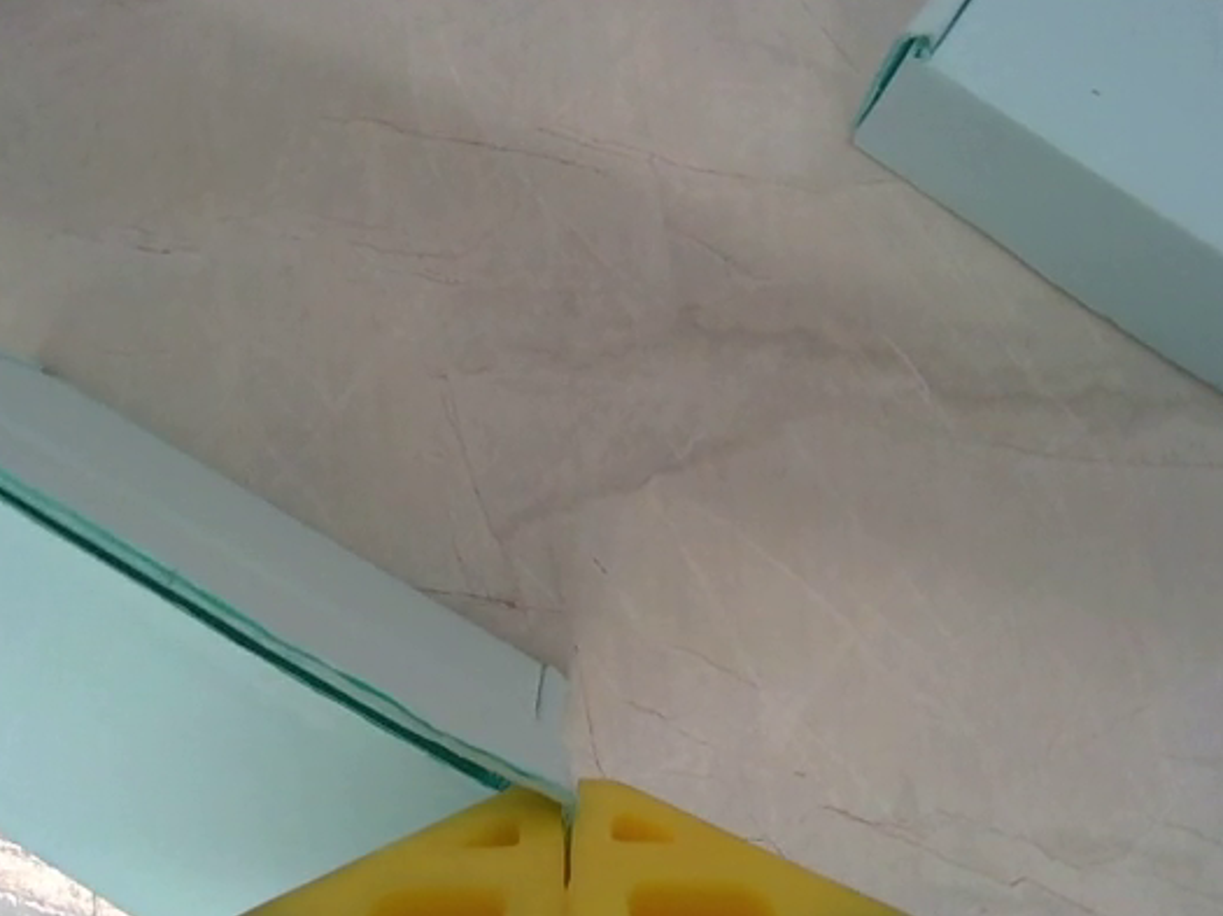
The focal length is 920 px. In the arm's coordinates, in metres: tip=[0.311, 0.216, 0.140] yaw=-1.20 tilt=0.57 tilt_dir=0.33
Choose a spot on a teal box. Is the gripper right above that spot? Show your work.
Teal box: at (1091, 92)
Going straight down, the gripper lands at: (551, 701)
Gap right in the picture ≈ 0.114 m
Gap up in the picture ≈ 0.126 m
Picture right, in the arm's axes = (cos(yaw), sin(yaw)) = (cos(-1.20), sin(-1.20)) = (0.362, -0.932)
Picture up, in the arm's axes = (-sin(yaw), cos(yaw)) = (0.932, 0.362)
Move = gap right * picture right + gap up * picture up = 0.114 * (0.362, -0.932) + 0.126 * (0.932, 0.362) = (0.159, -0.061) m
Goal = tip + move = (0.311, 0.216) + (0.159, -0.061) = (0.470, 0.155) m
Distance to move = sqrt(0.159^2 + (-0.061)^2) = 0.170 m
Lined up (within 0.02 m)? 0.170 >= 0.02, so no
